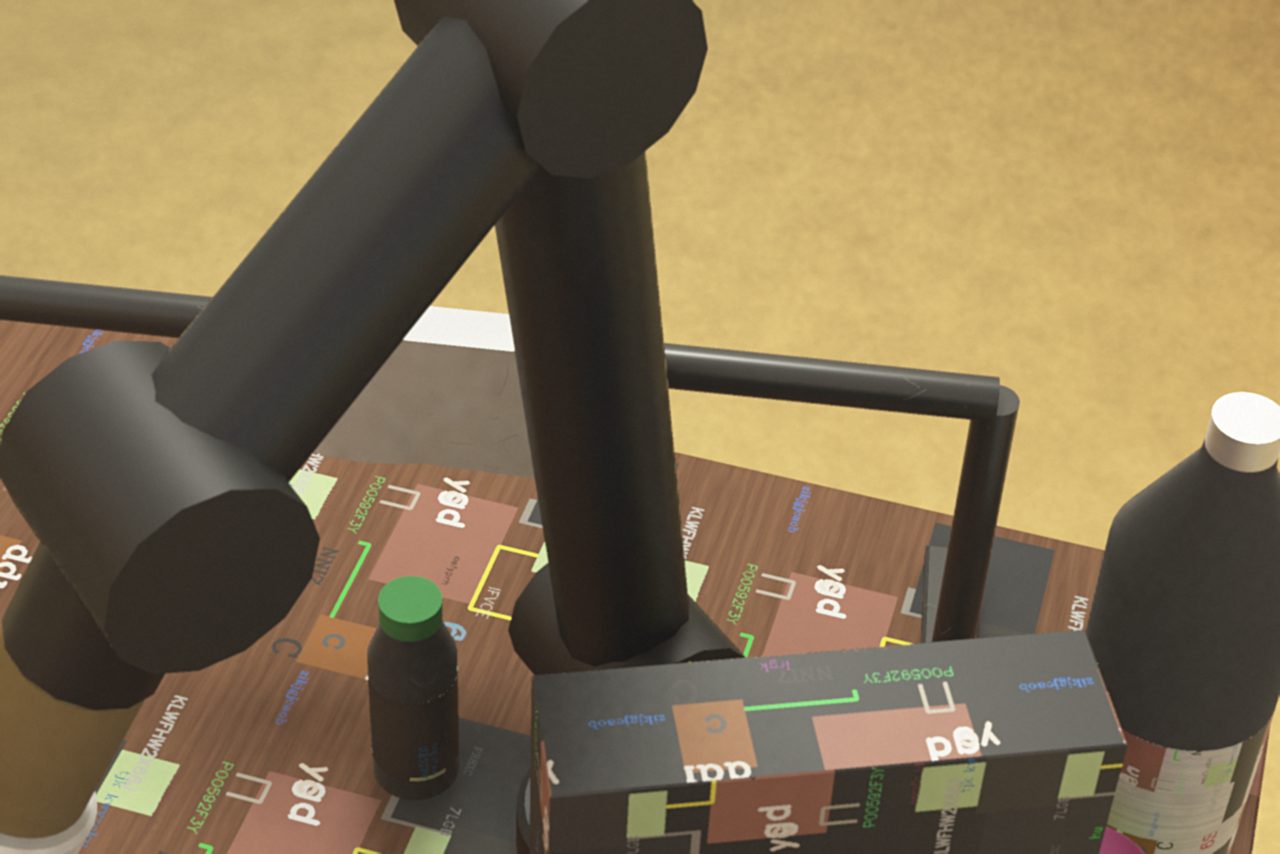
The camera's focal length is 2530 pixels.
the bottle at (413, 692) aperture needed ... 4.2cm
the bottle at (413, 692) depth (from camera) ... 119.8cm
